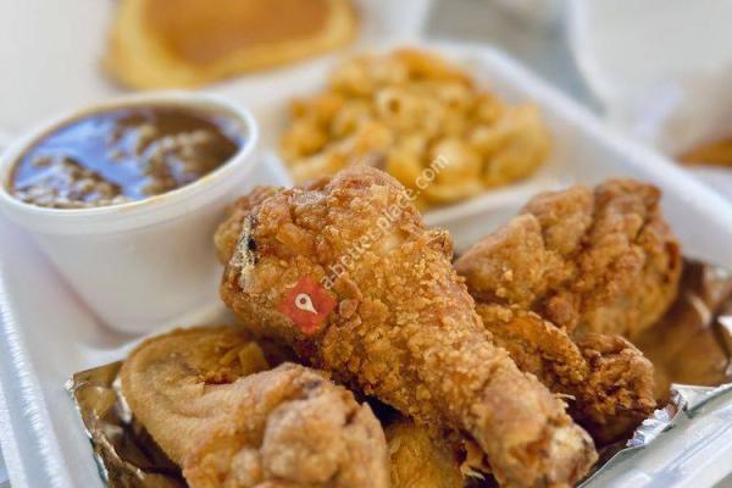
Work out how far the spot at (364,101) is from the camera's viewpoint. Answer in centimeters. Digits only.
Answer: 37.7
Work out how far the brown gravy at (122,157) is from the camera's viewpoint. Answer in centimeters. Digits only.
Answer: 30.0
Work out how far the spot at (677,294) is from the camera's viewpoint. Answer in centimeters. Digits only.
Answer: 29.2
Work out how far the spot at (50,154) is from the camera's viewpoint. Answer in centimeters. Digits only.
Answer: 29.9
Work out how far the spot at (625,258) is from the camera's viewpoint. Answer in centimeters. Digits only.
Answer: 26.6
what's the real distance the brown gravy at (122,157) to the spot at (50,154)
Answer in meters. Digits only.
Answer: 0.021
